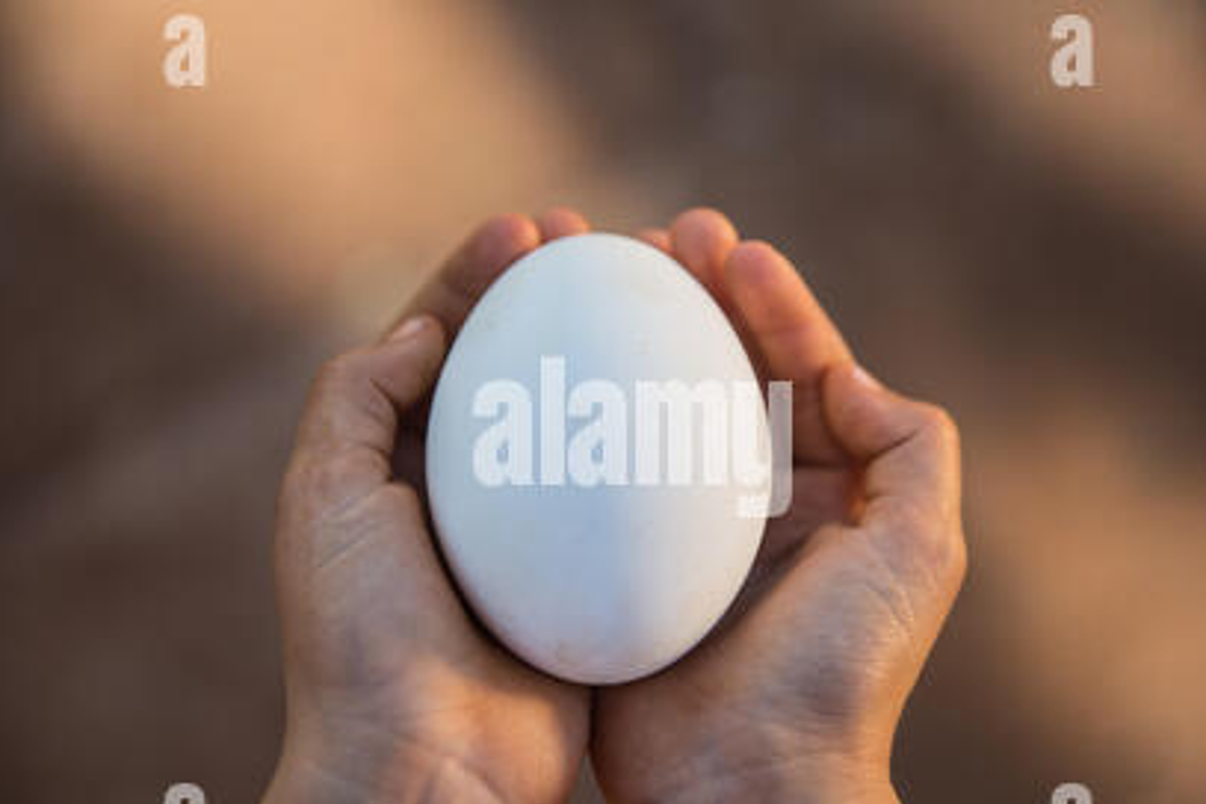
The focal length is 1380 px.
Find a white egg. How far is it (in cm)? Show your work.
Pixel: (598, 459)
Endpoints: (592, 234), (604, 678)
Span in the image = √((604 − 592)² + (678 − 234)²) = 444 px
Physical span ≈ 8.4 cm
Depth = focal length × physical span / span in the image = 1380 × 8.4 / 444 = 26.1 cm
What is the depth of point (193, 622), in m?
0.38
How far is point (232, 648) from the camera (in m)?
0.38
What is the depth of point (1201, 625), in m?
0.38
